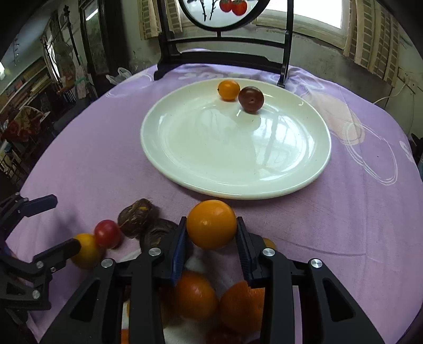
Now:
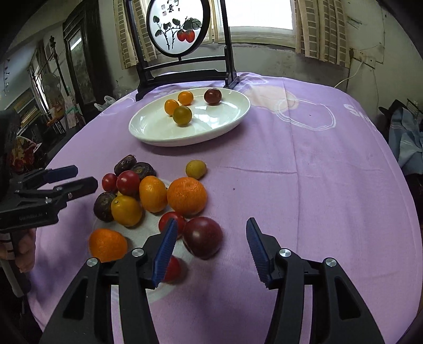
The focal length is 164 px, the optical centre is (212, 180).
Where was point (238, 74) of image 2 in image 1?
[289, 68]
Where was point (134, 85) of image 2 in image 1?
[153, 58]
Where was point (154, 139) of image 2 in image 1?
[190, 184]
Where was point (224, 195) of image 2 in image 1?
hidden
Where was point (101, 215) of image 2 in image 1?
hidden
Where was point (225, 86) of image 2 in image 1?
[279, 83]
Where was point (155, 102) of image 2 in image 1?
[183, 89]
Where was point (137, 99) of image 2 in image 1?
[156, 78]
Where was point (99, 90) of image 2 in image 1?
[114, 59]
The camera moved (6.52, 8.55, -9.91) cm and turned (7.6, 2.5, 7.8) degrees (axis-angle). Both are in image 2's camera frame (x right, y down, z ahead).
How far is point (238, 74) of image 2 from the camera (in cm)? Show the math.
Match in image 1: (289, 68)
Lens distortion: too large to triangulate
Depth by eye ~ 51.5 cm
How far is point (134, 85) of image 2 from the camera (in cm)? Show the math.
Match in image 1: (153, 58)
Lens distortion: too large to triangulate
Depth by eye ~ 123.0 cm
